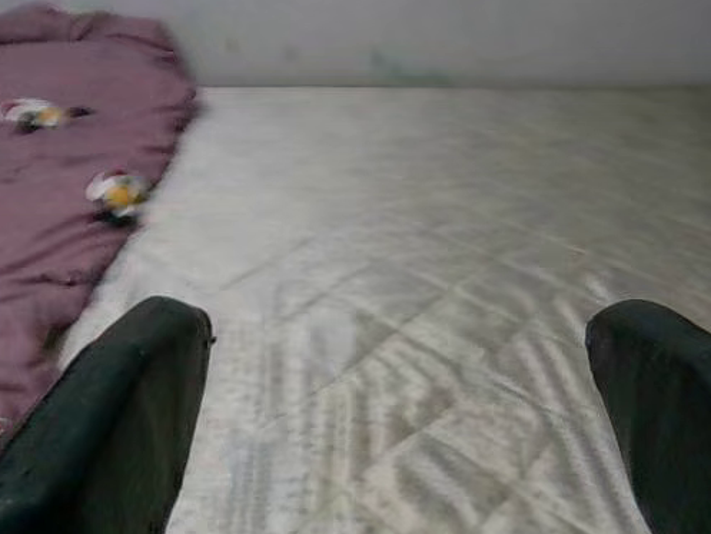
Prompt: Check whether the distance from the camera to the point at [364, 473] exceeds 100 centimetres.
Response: no

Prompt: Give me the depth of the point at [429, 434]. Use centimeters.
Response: 50.2 centimetres

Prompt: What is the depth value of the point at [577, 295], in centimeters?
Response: 67.0 centimetres

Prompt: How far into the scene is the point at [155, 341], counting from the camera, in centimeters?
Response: 8.1 centimetres

